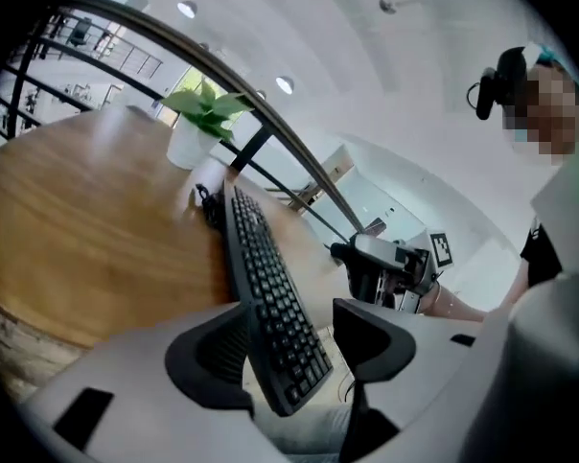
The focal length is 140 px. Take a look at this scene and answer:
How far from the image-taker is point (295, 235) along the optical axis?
559 millimetres

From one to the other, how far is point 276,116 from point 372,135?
2583 millimetres

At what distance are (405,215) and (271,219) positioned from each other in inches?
160.98

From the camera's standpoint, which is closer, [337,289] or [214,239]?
[214,239]

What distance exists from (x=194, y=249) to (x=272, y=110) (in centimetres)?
60.9

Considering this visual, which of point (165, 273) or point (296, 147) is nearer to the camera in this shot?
point (165, 273)

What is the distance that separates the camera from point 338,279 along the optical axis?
576mm

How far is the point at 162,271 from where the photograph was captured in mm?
128

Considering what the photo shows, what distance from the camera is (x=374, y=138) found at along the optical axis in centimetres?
207.7

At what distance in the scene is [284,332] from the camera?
0.161m

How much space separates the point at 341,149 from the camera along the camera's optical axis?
3468 millimetres

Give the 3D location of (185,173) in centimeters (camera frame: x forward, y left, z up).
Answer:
(27.5, 23.5, 13.0)

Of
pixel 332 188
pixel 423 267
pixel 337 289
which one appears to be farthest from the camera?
pixel 332 188

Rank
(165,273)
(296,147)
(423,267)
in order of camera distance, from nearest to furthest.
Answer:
(165,273) → (423,267) → (296,147)

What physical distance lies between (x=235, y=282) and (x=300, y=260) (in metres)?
0.276

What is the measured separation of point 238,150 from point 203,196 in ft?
1.362

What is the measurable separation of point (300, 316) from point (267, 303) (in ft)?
0.197

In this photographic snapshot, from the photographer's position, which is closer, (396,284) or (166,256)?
(166,256)

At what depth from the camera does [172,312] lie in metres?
0.110

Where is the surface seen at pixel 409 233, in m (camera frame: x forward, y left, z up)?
(2.975, -2.998, -0.051)

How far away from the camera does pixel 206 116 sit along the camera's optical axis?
0.212 meters

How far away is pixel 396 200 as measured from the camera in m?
3.379

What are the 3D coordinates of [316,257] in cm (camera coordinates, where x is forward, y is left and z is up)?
(56.7, -10.9, -10.4)
